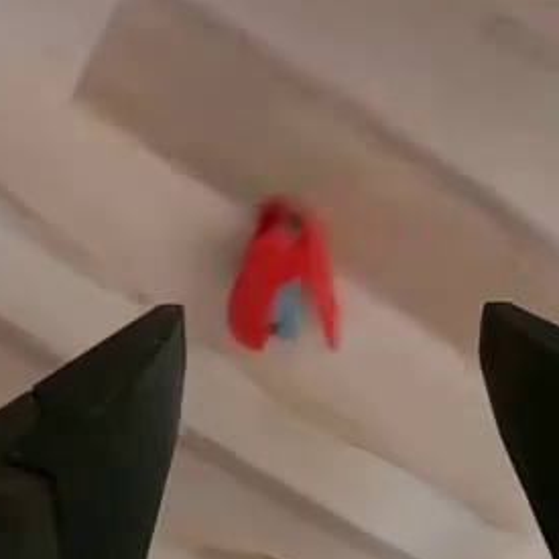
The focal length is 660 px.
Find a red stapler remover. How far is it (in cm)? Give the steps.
Location: (283, 275)
Edge pixels: (237, 275), (333, 272)
Size in the image = sqrt((333 - 237)**2 + (275 - 272)**2) = 96 px
True size ~ 2.6 cm
Distance from the camera = focal length * true size / size in the image = 660 * 2.6 / 96 = 17.9 cm
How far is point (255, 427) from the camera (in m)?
0.219
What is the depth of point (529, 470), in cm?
9.1
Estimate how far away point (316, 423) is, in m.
0.211
